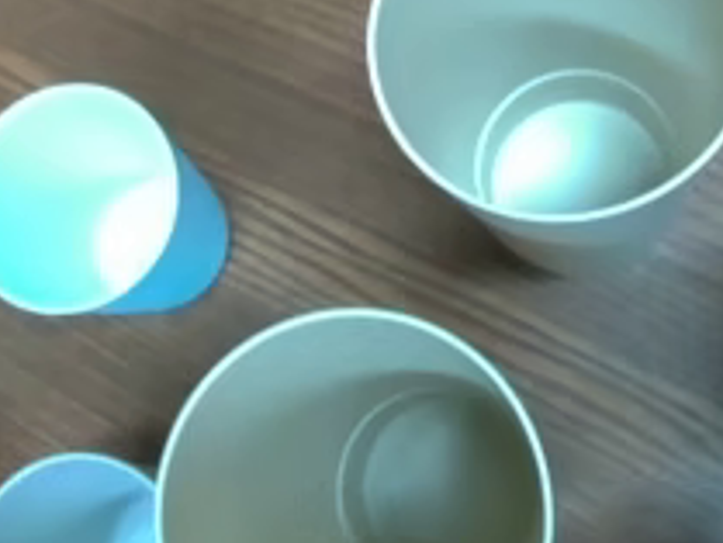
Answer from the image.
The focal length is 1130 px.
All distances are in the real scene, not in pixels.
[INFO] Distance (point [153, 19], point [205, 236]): 12 cm
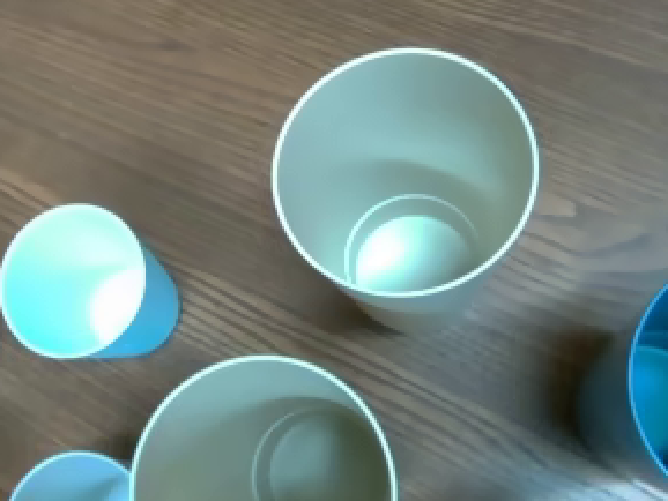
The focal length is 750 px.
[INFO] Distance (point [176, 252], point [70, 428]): 12 cm
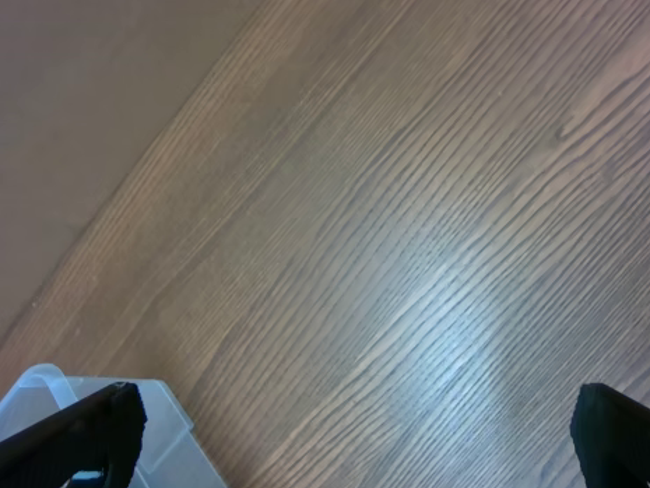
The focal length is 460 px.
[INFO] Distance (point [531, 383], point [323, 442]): 19 cm
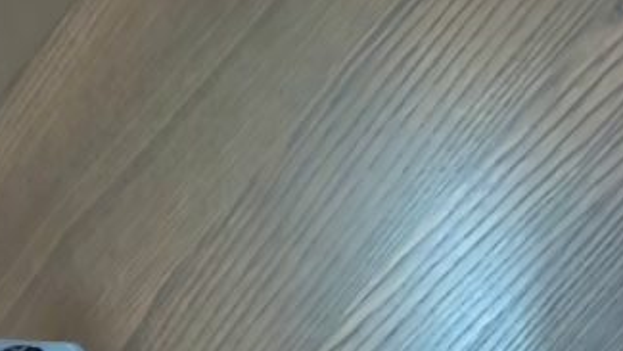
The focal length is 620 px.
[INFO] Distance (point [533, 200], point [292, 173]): 17 cm
